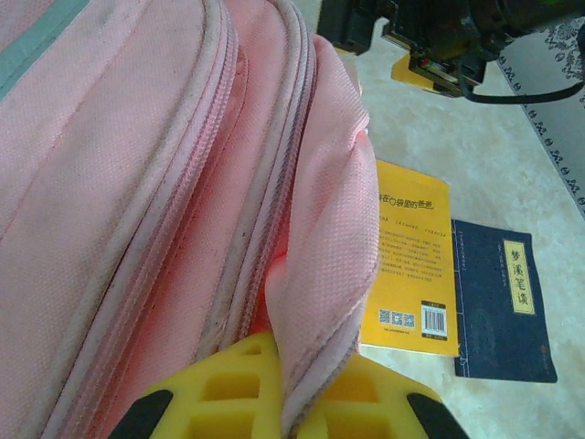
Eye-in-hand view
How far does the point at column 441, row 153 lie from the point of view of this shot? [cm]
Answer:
I'd estimate 49.1 cm.
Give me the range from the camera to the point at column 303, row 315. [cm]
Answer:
Somewhere near 6.5 cm.
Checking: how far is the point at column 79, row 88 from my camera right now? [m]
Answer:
I'd say 0.116 m.
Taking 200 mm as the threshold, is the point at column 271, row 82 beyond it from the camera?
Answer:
Nope
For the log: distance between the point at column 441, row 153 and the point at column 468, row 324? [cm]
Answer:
~22.8 cm
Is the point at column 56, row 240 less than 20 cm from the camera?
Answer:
Yep
